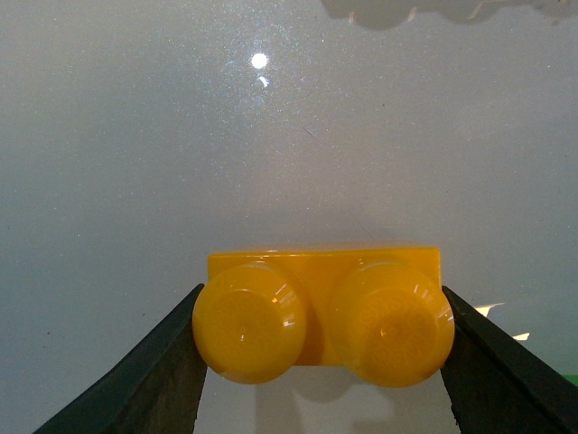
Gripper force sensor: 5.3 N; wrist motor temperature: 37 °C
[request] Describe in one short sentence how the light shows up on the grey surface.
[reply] A small bright spot of light reflects off the shiny grey surface near the top.
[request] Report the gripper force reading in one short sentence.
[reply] The gripper force reading is 5.3 N.
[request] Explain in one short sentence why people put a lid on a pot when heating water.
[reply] A lid keeps heat and steam in, so the water boils sooner.
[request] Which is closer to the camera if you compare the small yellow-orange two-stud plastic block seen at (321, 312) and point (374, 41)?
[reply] the small yellow-orange two-stud plastic block seen at (321, 312)
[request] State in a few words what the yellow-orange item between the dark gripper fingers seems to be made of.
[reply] Shiny plastic
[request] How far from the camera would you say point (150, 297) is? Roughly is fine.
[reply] 6 in
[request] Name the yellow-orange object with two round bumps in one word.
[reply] Block
